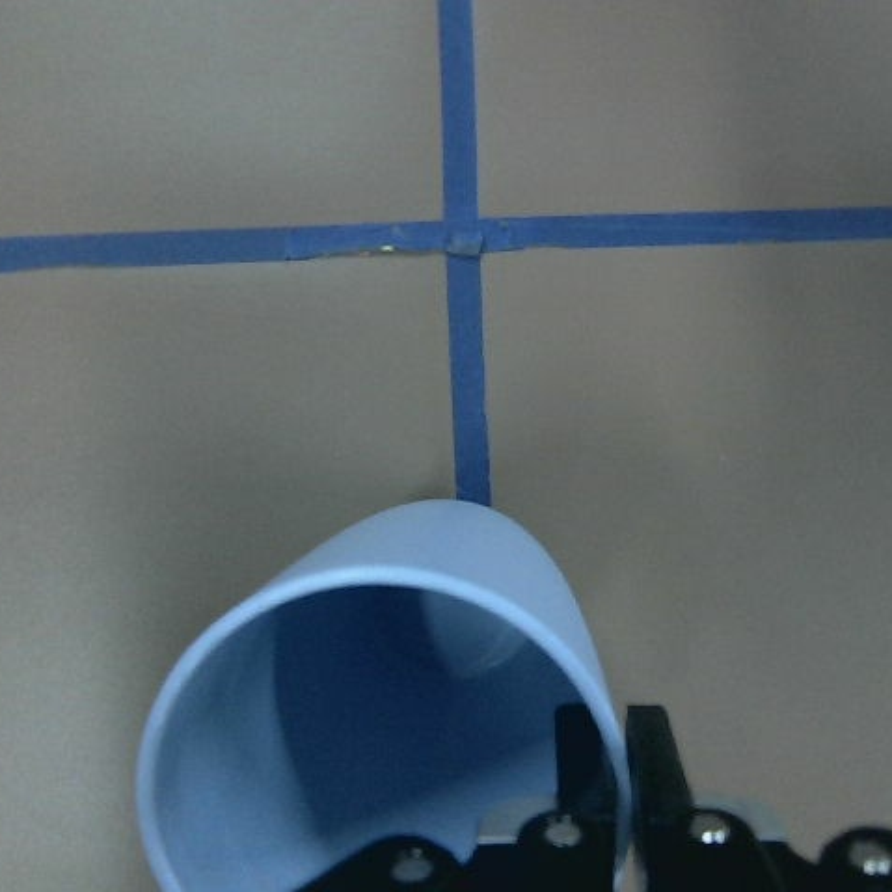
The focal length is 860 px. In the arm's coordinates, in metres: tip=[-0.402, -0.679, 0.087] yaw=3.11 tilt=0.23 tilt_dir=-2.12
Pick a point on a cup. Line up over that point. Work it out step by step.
Cup: pixel (375, 697)
Spot straight below the gripper: (571, 699)
Error right in the image: about -0.049 m
Error up in the image: about 0.000 m
Image right, in the arm's axes = (cos(yaw), sin(yaw)) = (cos(3.11), sin(3.11)) = (-1.000, 0.032)
Image up, in the arm's axes = (-sin(yaw), cos(yaw)) = (-0.032, -1.000)
Move = error right * image right + error up * image up = -0.049 * (-1.000, 0.032) + 0.000 * (-0.032, -1.000) = (0.049, -0.002) m
Target = tip + move = (-0.402, -0.679) + (0.049, -0.002) = (-0.353, -0.681) m
Length of the move = sqrt(0.049^2 + (-0.002)^2) = 0.049 m
Lined up before moving (within 0.02 m)? 0.049 >= 0.02, so no
